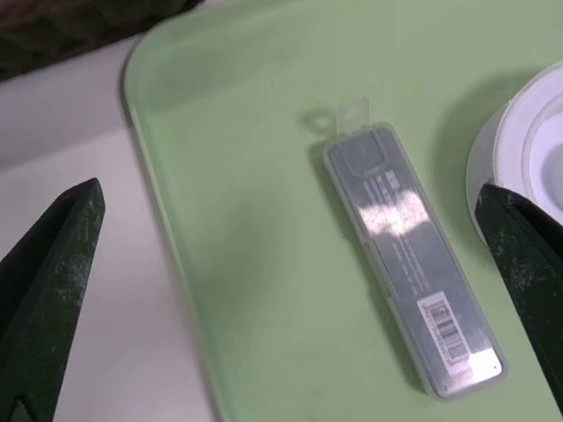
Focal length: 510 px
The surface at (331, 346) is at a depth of 24 cm.
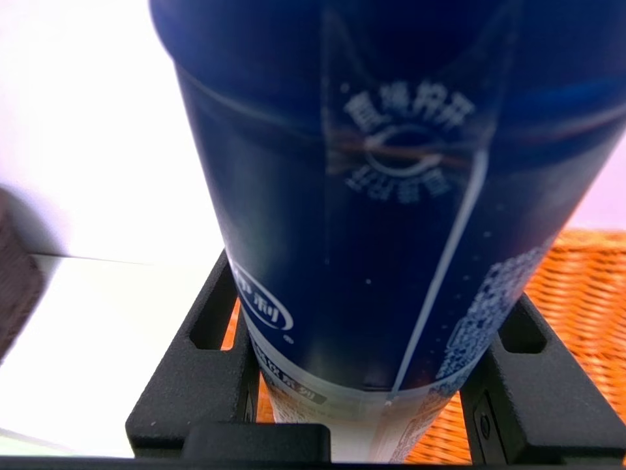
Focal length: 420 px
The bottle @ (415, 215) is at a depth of 4 cm.
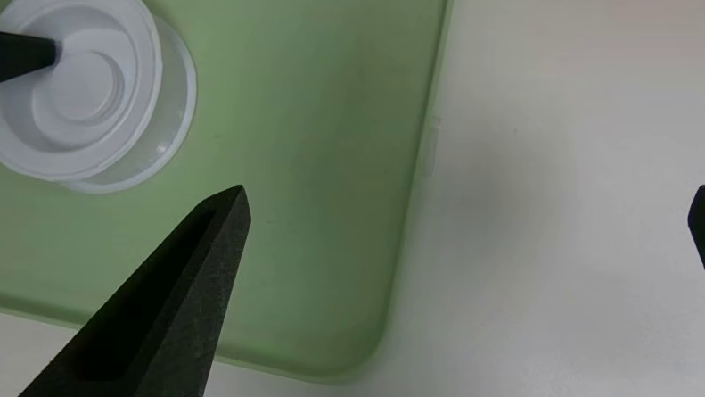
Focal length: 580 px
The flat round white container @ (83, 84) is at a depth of 32 cm.
